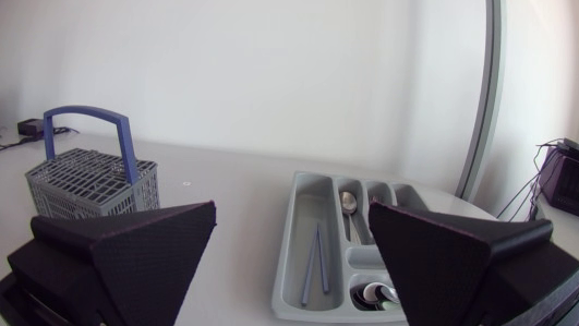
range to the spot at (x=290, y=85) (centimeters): 74.9
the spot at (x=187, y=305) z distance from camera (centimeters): 25.2
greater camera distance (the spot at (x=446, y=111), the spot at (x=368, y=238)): spot at (x=446, y=111)
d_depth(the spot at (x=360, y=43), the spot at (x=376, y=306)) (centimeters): 42.9
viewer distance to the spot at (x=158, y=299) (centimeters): 6.1
